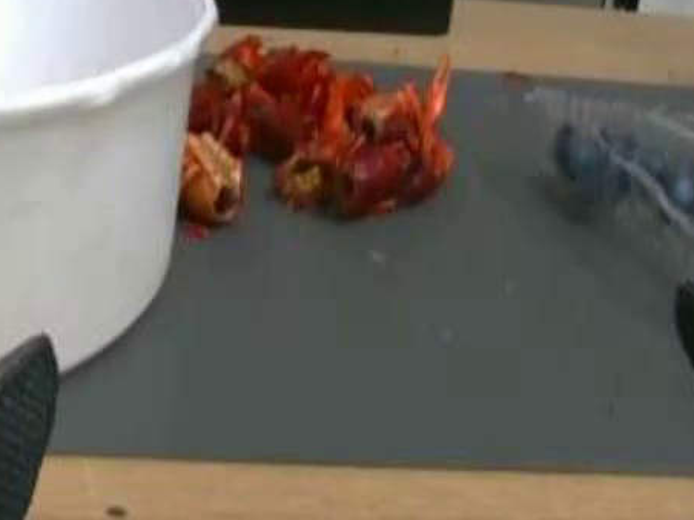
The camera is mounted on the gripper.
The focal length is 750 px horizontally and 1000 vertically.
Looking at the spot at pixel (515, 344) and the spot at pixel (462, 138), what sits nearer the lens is the spot at pixel (515, 344).
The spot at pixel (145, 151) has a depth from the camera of 26.5 cm.
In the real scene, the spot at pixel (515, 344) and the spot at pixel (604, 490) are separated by 7.2 cm, point to point.
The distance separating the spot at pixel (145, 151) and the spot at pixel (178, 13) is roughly 9.5 cm.
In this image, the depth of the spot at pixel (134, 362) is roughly 28.6 cm.
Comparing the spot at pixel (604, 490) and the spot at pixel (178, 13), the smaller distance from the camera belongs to the spot at pixel (604, 490).
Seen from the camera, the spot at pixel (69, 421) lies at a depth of 25.8 cm.
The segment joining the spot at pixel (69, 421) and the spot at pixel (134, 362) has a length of 3.4 cm.
